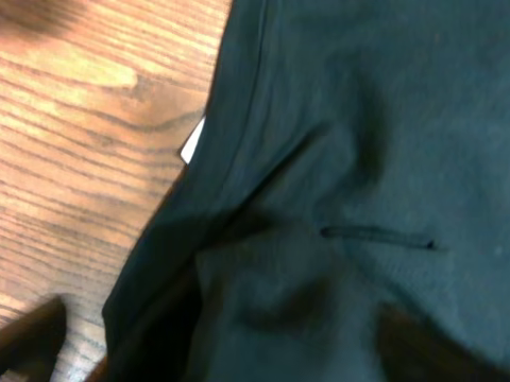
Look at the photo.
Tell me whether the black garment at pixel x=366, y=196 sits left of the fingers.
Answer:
No.
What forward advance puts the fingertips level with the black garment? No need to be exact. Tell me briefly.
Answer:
Looks like 78 millimetres.
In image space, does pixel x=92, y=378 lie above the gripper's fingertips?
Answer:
No.
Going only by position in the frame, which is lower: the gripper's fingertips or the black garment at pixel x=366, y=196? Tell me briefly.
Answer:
The gripper's fingertips are lower in the frame.
